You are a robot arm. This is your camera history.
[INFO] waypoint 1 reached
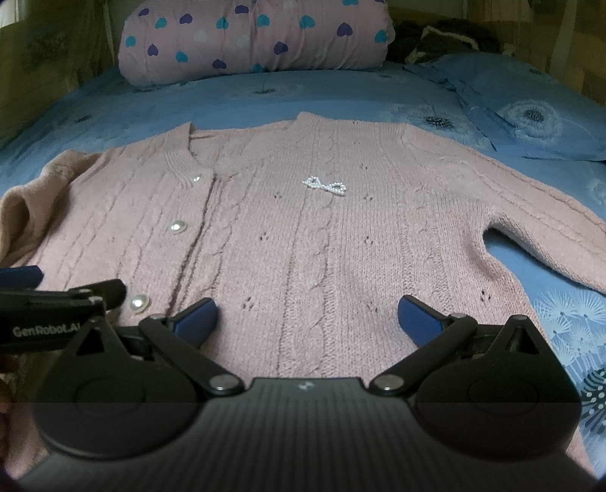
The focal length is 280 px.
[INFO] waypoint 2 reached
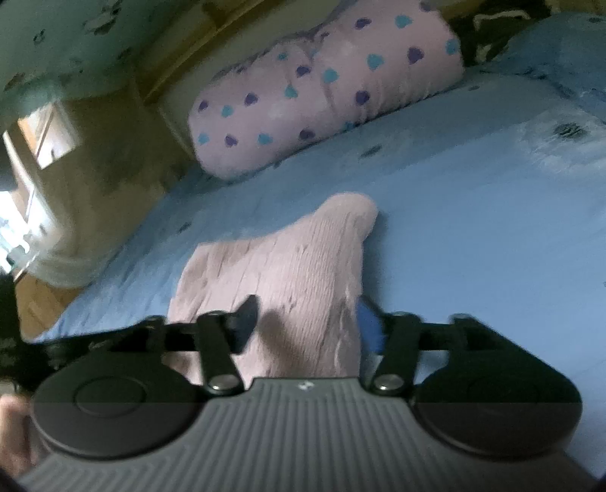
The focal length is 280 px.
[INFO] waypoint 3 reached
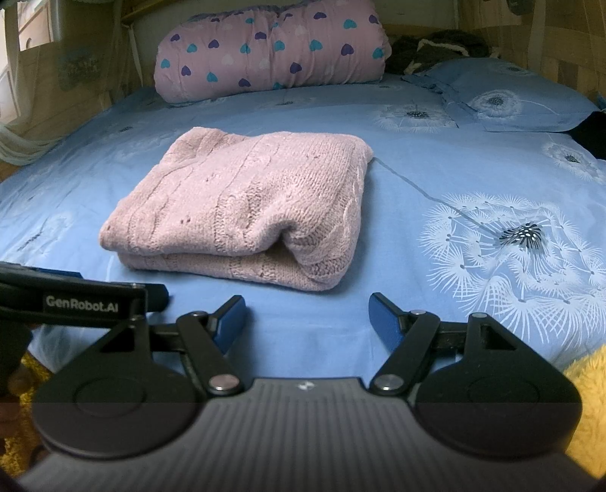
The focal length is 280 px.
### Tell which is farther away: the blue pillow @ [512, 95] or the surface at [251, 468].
The blue pillow @ [512, 95]

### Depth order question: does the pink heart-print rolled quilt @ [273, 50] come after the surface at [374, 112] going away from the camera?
Yes

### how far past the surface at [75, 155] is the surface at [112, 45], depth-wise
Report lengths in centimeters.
Roughly 36.1 cm

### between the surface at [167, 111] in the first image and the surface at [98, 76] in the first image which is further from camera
The surface at [98, 76] in the first image

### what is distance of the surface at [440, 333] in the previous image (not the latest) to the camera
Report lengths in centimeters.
Roughly 7.9 cm

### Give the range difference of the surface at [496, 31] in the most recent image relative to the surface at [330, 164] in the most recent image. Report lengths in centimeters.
Roughly 54.6 cm

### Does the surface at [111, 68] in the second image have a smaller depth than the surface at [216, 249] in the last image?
No

